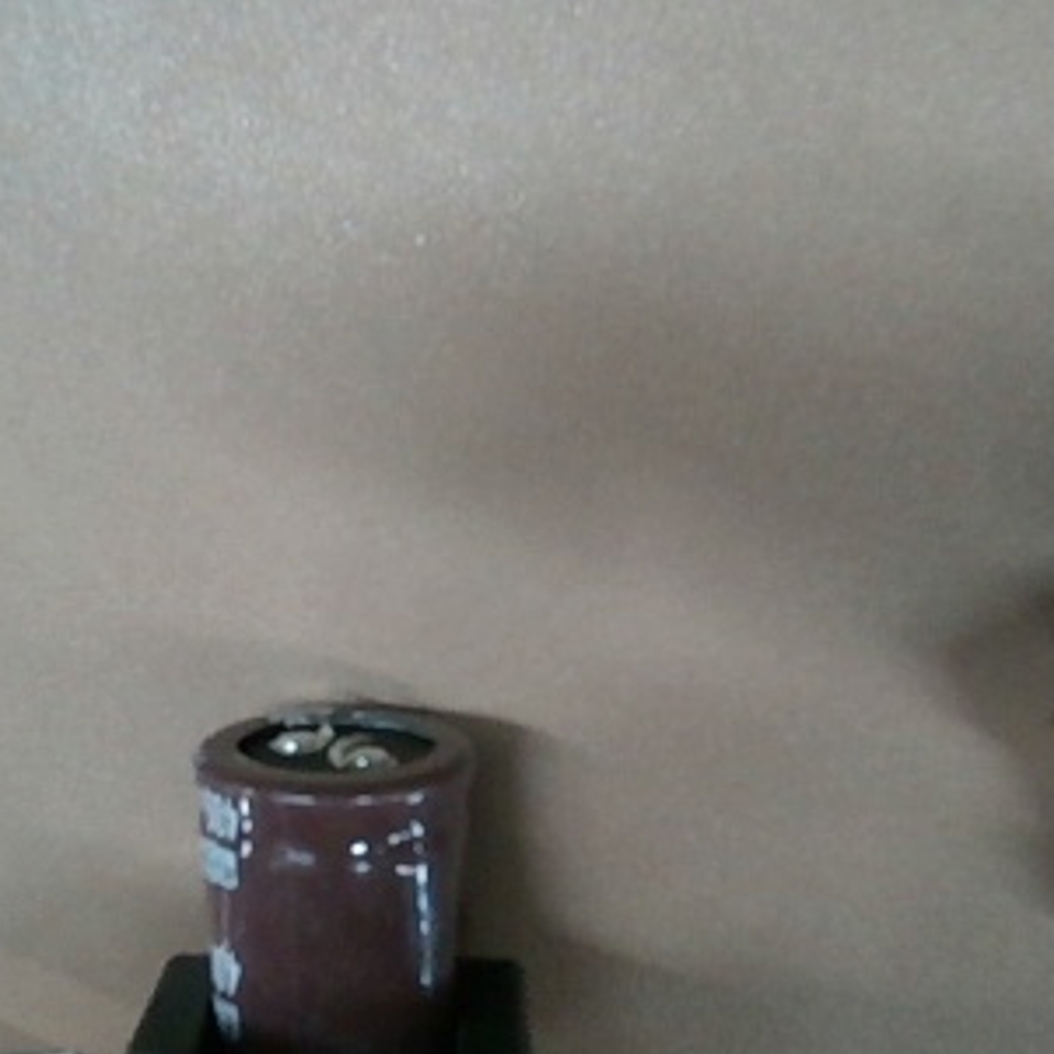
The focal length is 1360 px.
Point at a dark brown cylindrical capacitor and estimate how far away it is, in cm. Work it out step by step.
Location: (330, 803)
Edge pixels: (218, 1020), (449, 1020)
Size in the image = 449 − 218 = 231 px
Real size ≈ 2.5 cm
Depth = focal length × real size / size in the image = 1360 × 2.5 / 231 = 14.7 cm
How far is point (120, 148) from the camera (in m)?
0.151
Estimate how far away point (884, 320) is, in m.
0.140
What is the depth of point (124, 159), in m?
0.151
